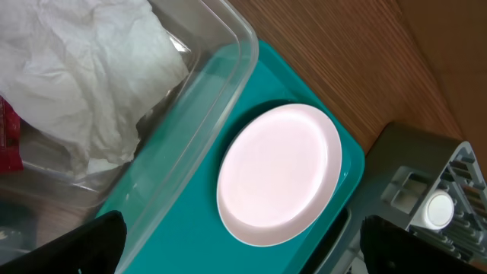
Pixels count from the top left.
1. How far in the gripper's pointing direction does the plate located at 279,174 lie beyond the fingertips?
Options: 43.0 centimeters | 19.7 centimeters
19.7 centimeters
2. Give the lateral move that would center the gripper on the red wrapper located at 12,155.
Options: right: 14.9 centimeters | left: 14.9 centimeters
left: 14.9 centimeters
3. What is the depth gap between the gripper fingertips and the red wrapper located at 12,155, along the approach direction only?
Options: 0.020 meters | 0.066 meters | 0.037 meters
0.066 meters
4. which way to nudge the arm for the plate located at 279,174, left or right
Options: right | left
right
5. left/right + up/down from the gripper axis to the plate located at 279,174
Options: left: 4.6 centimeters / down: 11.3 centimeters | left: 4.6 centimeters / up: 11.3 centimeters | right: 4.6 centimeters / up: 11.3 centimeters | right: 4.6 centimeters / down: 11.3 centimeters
right: 4.6 centimeters / down: 11.3 centimeters
